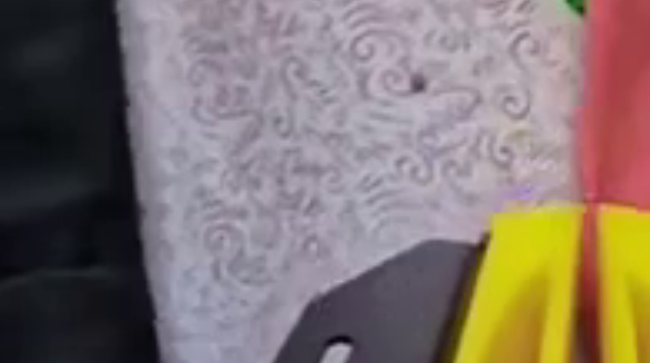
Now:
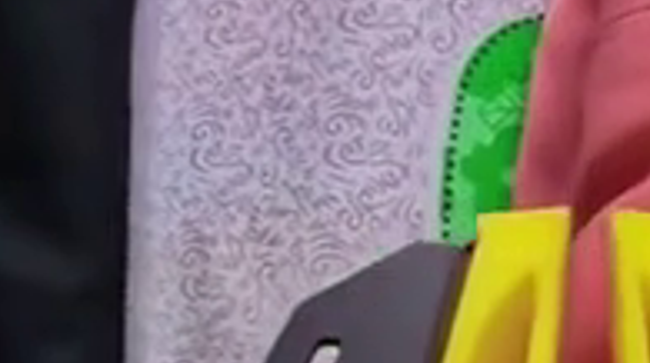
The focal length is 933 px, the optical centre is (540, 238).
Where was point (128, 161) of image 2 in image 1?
out of view
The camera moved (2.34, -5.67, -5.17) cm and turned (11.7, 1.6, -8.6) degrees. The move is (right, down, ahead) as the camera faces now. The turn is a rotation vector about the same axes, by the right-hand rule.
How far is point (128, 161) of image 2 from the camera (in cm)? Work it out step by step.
Match in image 1: out of view, so can't triangulate
Depth by eye ≈ 28.5 cm
